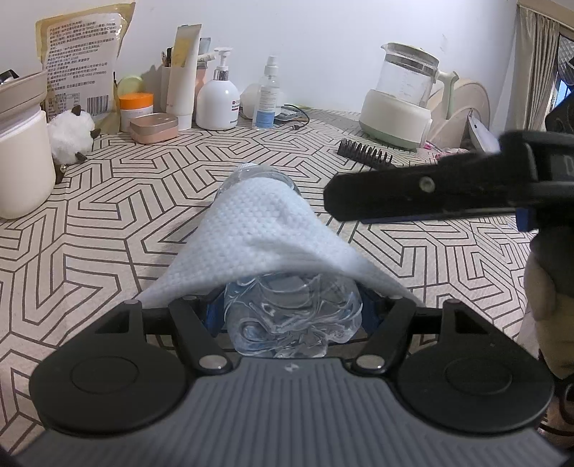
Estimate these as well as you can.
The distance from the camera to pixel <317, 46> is 24.6 inches.
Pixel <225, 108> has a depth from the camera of 17.3 inches.
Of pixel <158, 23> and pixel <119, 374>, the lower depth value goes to pixel <119, 374>.
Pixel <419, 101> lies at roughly 21.8 inches from the camera.
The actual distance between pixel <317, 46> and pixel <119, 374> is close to 31.1 inches.
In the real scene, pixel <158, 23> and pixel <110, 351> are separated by 24.6 inches, point to point.
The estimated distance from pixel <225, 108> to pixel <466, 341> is 19.0 inches.
